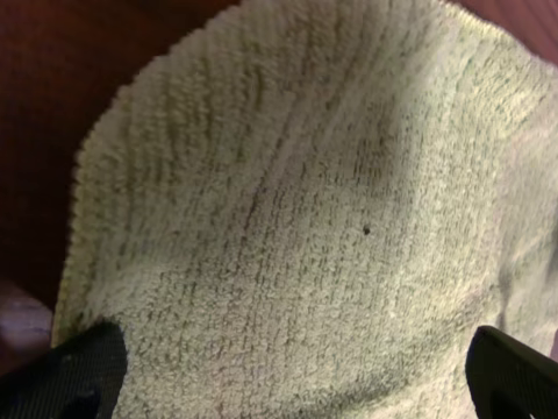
Query: What distance is the spot at [394, 178] from the camera at?
Result: 135mm
Query: Tell me how far into the scene the spot at [359, 321] sits, measured from the camera.
Result: 142mm
Query: What's the length of the vector from the spot at [394, 178] to the spot at [112, 357]?
Result: 104mm
Query: Find the distance between the spot at [514, 115] and the camera.
Result: 169mm
